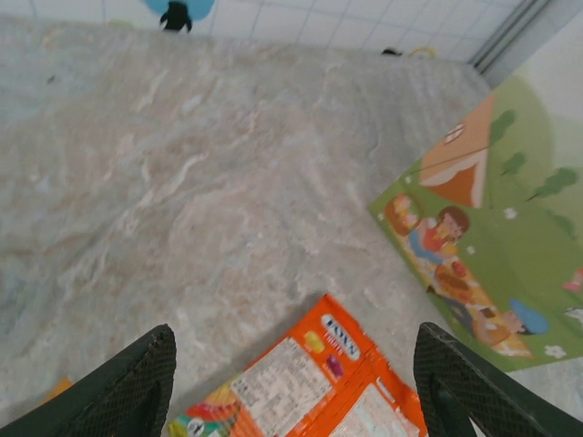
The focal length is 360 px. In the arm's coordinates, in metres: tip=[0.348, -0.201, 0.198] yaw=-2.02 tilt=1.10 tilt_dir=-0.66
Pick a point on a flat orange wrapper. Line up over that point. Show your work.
Flat orange wrapper: at (314, 378)
Going straight down, the gripper lands at: (194, 408)
Gap right in the image ≈ 0.082 m
Gap up in the image ≈ 0.022 m
Image right, in the arm's axes = (cos(yaw), sin(yaw)) = (cos(-2.02), sin(-2.02)) = (-0.434, -0.901)
Image up, in the arm's axes = (-sin(yaw), cos(yaw)) = (0.901, -0.434)
Move = gap right · image right + gap up · image up = 0.082 · (-0.434, -0.901) + 0.022 · (0.901, -0.434) = (-0.016, -0.083) m
Goal = tip + move = (0.348, -0.201) + (-0.016, -0.083) = (0.332, -0.284) m
Distance to move = √((-0.016)² + (-0.083)²) = 0.085 m
Already lined up (within 0.02 m)? 0.085 ≥ 0.02, so no
